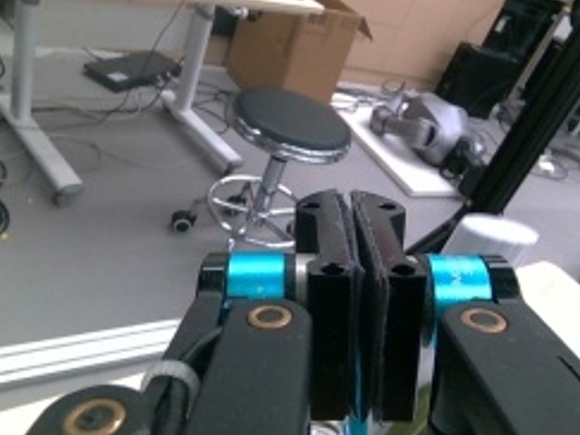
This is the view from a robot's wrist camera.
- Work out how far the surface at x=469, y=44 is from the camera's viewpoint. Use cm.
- About 308.1 centimetres from the camera.
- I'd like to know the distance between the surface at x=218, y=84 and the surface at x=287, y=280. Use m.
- I get 2.430 metres.
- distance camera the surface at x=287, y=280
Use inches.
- That's 3.4 inches.
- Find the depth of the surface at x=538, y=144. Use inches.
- Its depth is about 51.5 inches.
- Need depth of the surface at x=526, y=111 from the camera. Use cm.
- About 130.0 centimetres.
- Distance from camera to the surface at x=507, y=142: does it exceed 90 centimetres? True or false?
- True.
